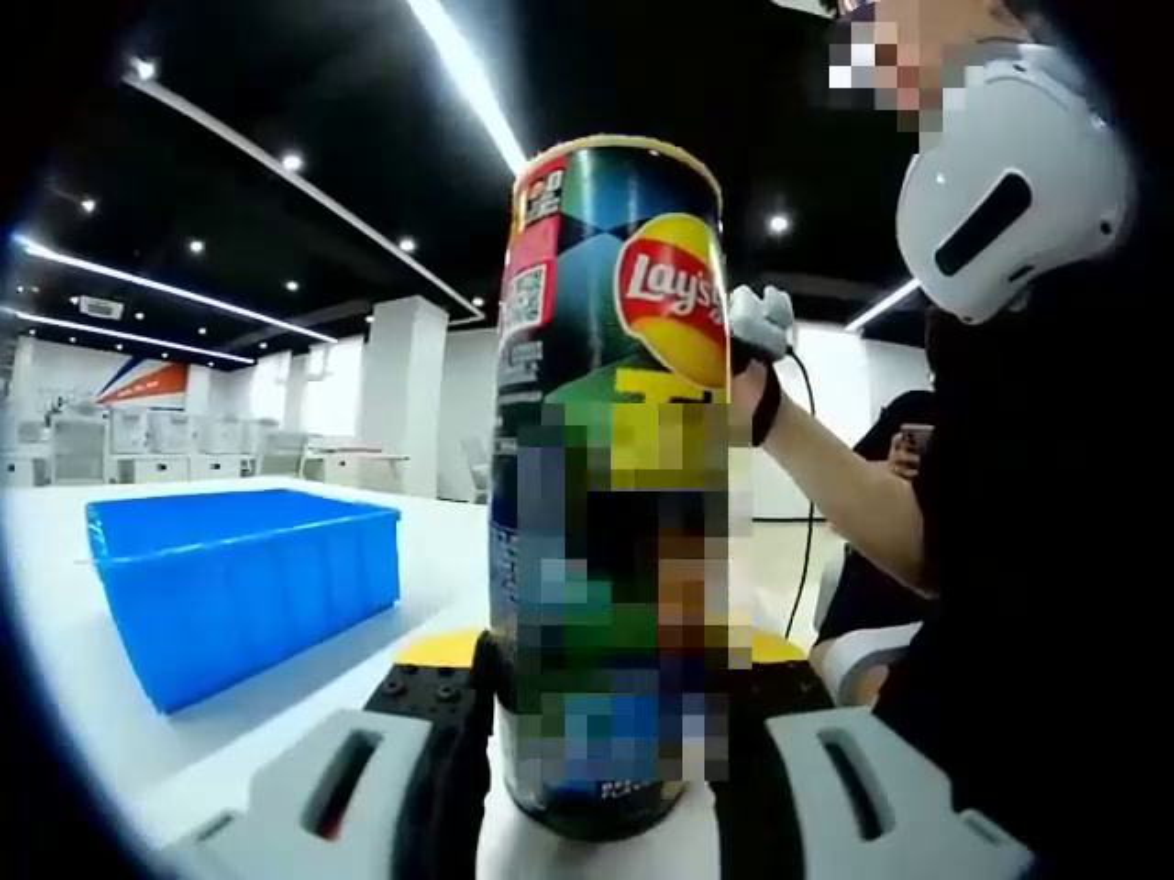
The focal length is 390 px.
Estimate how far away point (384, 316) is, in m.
4.075
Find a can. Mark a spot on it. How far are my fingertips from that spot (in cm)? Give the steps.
Where the fingertips would meet: pixel (593, 597), depth ≈ 12.4 cm
Can: pixel (609, 505), depth ≈ 7.5 cm
Ahead = object depth - fingertip depth = 7.5 - 12.4 = -4.9 cm
Right of the fingertips ≈ 0.4 cm
Down from the fingertips ≈ -3.9 cm
Straight-line distance = sqrt(ahead^2 + right^2 + down^2) = sqrt((-4.9)^2 + 0.4^2 + (-3.9)^2) = 6.3 cm
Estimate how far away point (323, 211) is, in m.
2.294
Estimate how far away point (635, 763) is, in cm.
6.0
